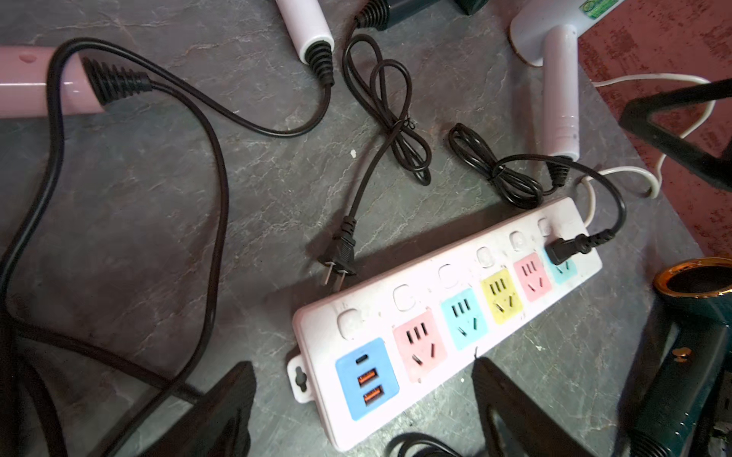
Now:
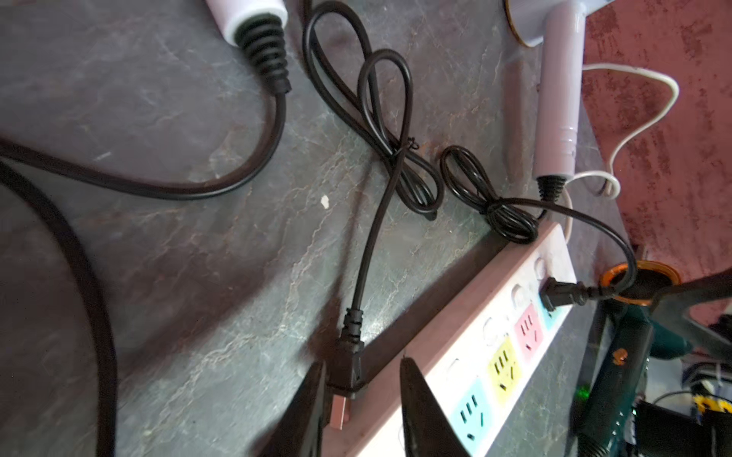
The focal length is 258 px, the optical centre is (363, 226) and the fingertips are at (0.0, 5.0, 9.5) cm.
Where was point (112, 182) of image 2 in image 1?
[239, 119]
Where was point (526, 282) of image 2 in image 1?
[528, 233]
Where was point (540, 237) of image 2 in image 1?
[546, 203]
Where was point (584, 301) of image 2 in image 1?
[586, 249]
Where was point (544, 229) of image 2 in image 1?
[552, 198]
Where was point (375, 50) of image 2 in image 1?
[383, 60]
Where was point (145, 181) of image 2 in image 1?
[253, 125]
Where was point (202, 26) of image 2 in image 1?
[289, 55]
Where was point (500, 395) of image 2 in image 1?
[495, 312]
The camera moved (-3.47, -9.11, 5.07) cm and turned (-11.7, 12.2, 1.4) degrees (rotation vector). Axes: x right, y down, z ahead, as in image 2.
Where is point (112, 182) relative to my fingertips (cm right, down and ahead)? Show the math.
In image 1: (239, 119)
Lens distortion: small
With the camera's turn undone = (239, 119) rotated by (11.7, -12.2, -1.4) degrees = (135, 31)
Parallax in y = 31 - 182 = -151 px
Pixels from centre = 31 - 226 = -195 px
Depth = (focal length × move down - pixels from centre × move ahead) / parallax = (258 × (-9.11) - (-195) × 5.07) / (-151) = (-2350.38 - (-988.65)) / (-151) = -1361.73 / (-151) = 9.0 cm
Right of the camera = (x - centre x) × depth / focal length = (112 - 363) × 9.0 / 258 = -8.8 cm
Down from the camera = (y - centre y) × depth / focal length = (182 - 226) × 9.0 / 258 = -1.5 cm
From the fingertips = (right, down, depth) - fingertips = (-8.8, -1.5, 9.0) - (0.0, 5.0, 9.5) = (-8.8, -6.5, -0.5) cm
Between the fingers? no
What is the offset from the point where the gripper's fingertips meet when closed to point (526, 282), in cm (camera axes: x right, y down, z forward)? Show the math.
In image 1: (528, 233)
Lens distortion: small
With the camera's turn undone = (528, 233) rotated by (11.7, -12.2, -1.4) degrees = (460, 179)
Parallax in y = 179 - 282 = -103 px
Pixels from centre = 179 - 226 = -47 px
Depth = (focal length × move down - pixels from centre × move ahead) / parallax = (258 × (-9.11) - (-47) × 5.07) / (-103) = (-2350.38 - (-238.29)) / (-103) = -2112.09 / (-103) = 20.5 cm
Right of the camera ≈ 13.0 cm
Down from the camera ≈ 4.2 cm
From the fingertips = (right, down, depth) - fingertips = (13.0, 4.2, 20.5) - (0.0, 5.0, 9.5) = (13.0, -0.8, 11.0) cm
Between the fingers? no
